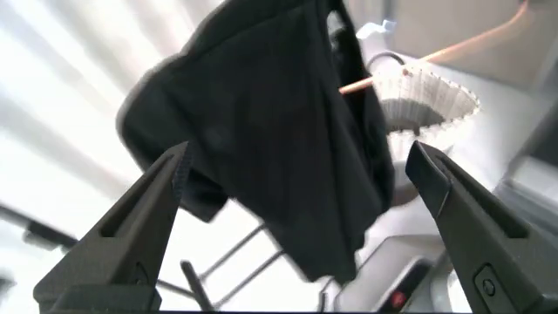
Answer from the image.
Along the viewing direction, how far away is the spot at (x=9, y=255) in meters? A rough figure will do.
1.3
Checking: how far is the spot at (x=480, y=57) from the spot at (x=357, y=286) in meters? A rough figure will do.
1.3
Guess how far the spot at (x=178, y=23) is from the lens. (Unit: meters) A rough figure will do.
1.2
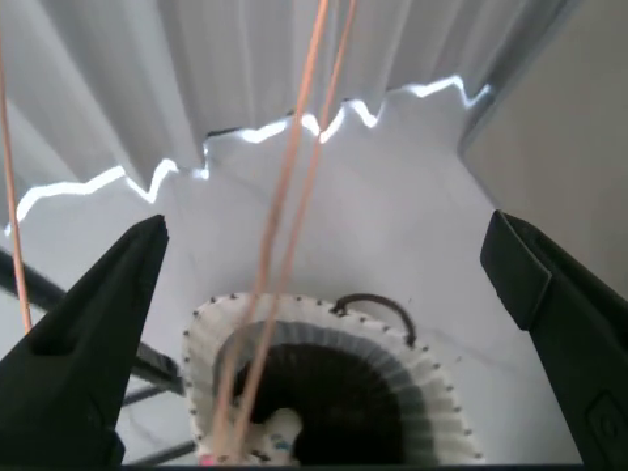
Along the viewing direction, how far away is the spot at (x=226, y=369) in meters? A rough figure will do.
0.8
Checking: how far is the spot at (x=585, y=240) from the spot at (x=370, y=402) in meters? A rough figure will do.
0.7
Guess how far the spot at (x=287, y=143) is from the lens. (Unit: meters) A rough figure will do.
1.4
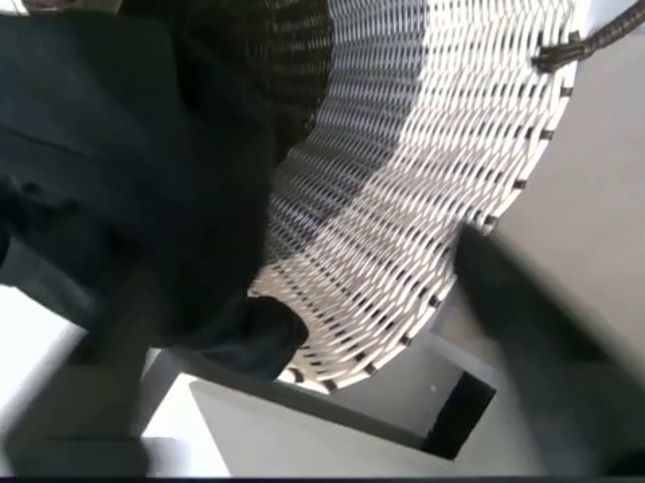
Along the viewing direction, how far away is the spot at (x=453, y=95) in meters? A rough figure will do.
0.4
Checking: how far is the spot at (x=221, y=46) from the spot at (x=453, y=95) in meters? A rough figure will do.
0.3
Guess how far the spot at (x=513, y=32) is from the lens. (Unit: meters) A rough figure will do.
0.3
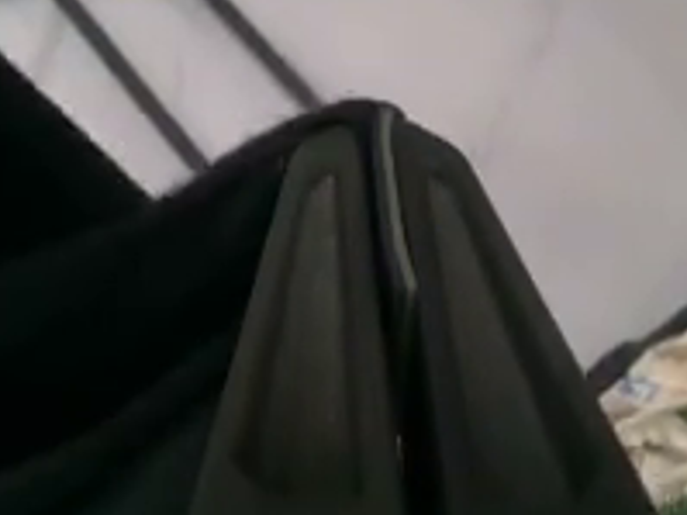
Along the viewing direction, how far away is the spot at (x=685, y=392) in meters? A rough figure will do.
0.6
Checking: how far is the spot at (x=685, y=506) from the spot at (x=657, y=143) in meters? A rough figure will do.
0.8
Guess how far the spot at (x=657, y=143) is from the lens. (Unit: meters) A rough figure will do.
1.4
